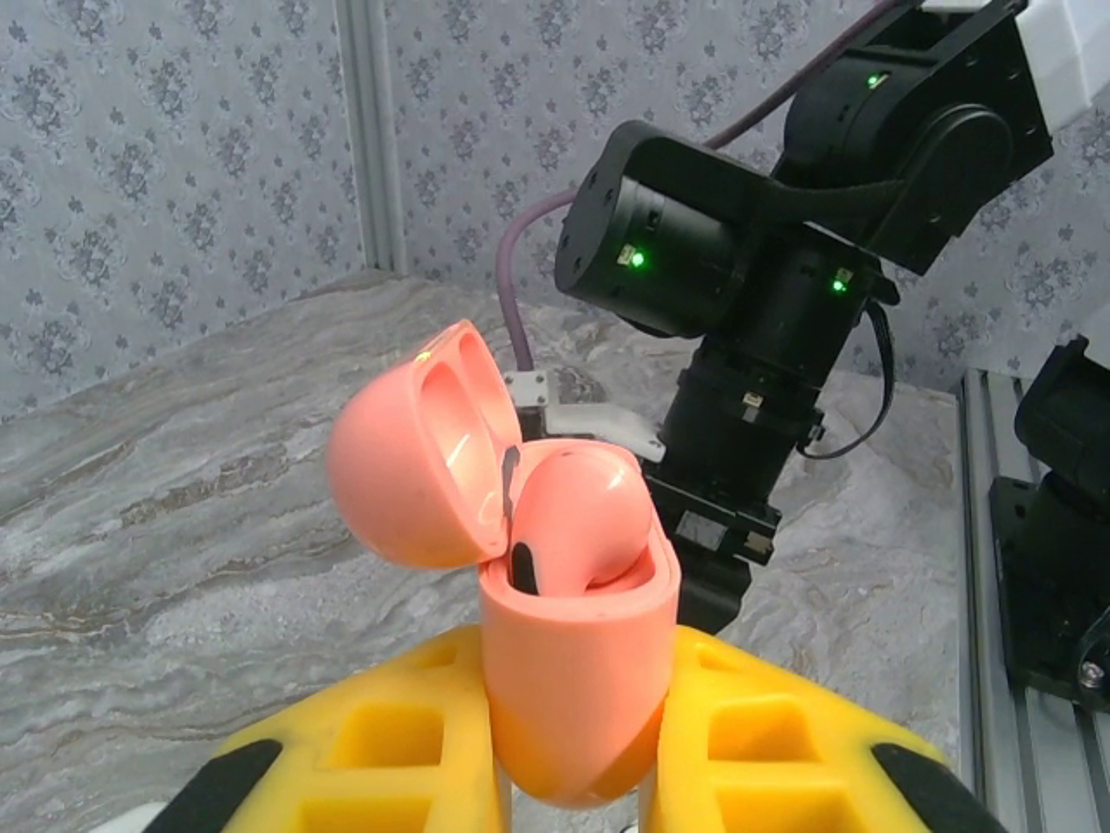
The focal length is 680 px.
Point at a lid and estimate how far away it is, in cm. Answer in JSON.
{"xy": [425, 452], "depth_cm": 7.0}
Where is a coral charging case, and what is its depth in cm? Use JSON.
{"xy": [571, 608], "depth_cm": 6.9}
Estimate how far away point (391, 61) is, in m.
0.822
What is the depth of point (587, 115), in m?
0.749
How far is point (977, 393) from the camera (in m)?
0.649
